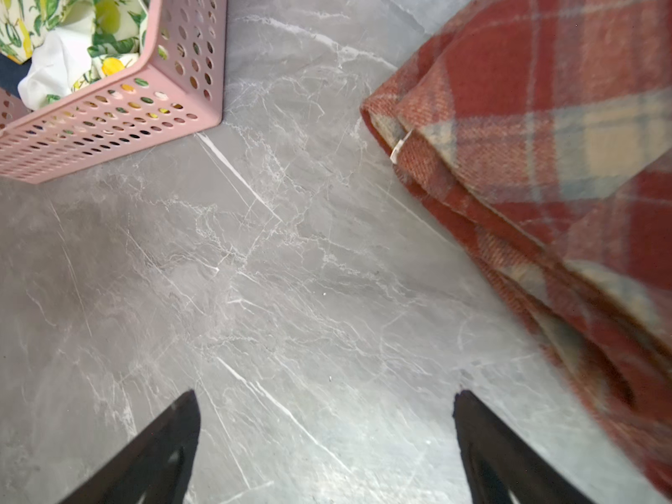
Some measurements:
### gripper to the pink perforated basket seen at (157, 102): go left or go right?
Left, that's it.

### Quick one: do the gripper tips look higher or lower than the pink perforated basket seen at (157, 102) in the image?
In the image, the gripper tips appear lower than the pink perforated basket seen at (157, 102).

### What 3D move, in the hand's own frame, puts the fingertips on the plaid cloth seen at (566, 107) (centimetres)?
The TCP reaches the plaid cloth seen at (566, 107) after a tool-frame translation of 11.9 cm to the right, 8.1 cm up and 8.7 cm forward.

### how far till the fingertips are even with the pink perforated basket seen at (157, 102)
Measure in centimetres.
18.9 cm in the pointing direction.

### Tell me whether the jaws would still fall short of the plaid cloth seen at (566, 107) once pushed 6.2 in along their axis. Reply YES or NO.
NO.

